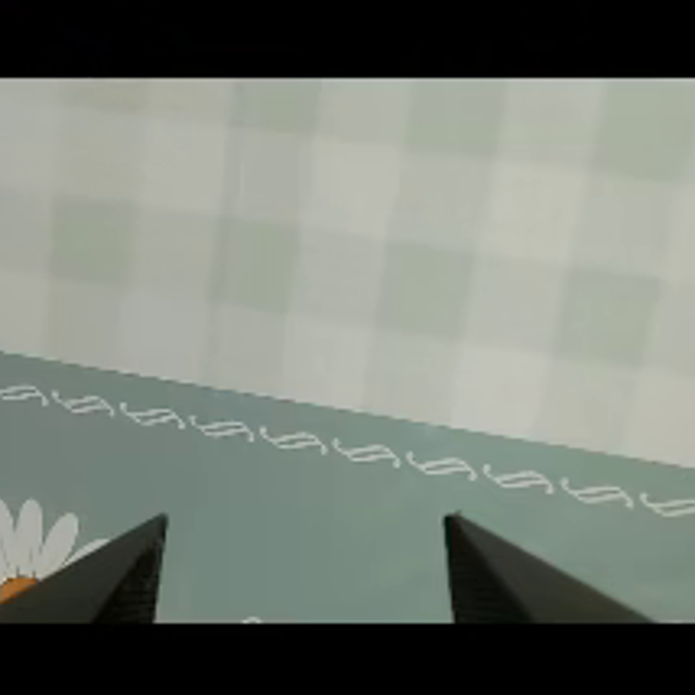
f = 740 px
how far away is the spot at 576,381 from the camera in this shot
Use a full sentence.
The estimated depth of the spot at 576,381 from the camera is 335 mm.
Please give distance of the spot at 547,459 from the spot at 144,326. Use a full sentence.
The straight-line distance between the spot at 547,459 and the spot at 144,326 is 196 mm.
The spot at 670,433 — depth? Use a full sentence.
The estimated depth of the spot at 670,433 from the camera is 335 mm.
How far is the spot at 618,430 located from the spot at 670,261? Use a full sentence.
Taking depth into account, the spot at 618,430 and the spot at 670,261 are 75 mm apart.
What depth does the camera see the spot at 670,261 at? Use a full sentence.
The camera sees the spot at 670,261 at a depth of 327 mm.
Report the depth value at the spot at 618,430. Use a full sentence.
Seen from the camera, the spot at 618,430 lies at a depth of 336 mm.
